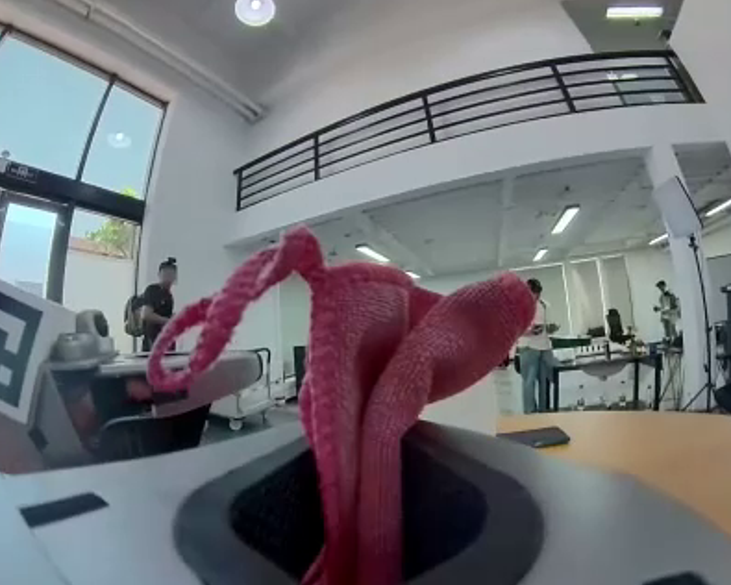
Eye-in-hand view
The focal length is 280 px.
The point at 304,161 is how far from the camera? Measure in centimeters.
Its depth is about 375.4 cm.
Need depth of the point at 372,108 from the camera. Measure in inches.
Maybe 132.9 in.
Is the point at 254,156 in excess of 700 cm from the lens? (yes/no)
No
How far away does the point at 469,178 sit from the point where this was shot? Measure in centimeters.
Its depth is about 283.0 cm.
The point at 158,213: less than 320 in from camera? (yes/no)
Yes
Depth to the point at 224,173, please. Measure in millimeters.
About 4237 mm.
